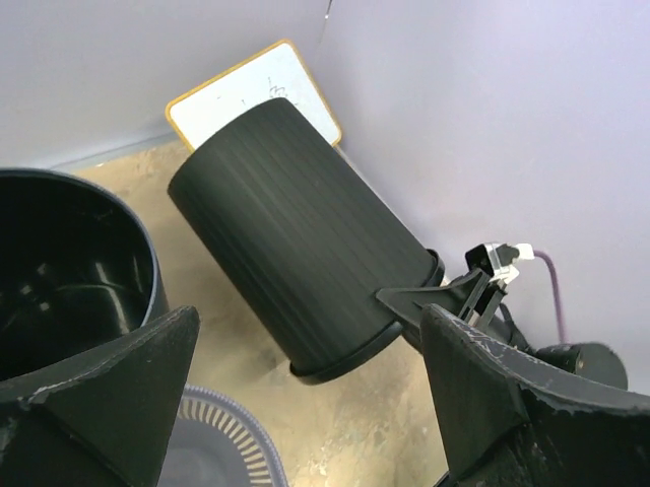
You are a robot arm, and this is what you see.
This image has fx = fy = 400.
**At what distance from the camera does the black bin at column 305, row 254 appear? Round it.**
around 40 cm

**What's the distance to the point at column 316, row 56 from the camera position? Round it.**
around 81 cm

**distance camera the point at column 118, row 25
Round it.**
around 54 cm

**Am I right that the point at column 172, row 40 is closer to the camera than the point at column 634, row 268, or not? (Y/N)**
N

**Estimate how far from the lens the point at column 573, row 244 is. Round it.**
around 56 cm

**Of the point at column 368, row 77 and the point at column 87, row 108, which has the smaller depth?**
the point at column 87, row 108

